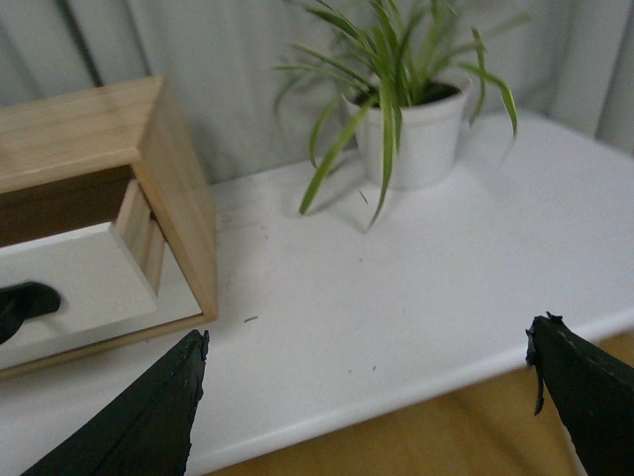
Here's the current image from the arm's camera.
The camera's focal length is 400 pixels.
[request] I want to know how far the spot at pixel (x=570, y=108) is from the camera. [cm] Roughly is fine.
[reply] Roughly 67 cm.
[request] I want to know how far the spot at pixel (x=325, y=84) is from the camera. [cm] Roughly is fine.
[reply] Roughly 63 cm.
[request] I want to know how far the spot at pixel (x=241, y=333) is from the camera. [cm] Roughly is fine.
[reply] Roughly 42 cm.
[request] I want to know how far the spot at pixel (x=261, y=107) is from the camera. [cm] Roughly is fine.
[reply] Roughly 62 cm.
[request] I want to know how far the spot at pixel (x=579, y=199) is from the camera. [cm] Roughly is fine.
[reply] Roughly 51 cm.
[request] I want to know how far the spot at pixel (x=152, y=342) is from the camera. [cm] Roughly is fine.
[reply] Roughly 43 cm.
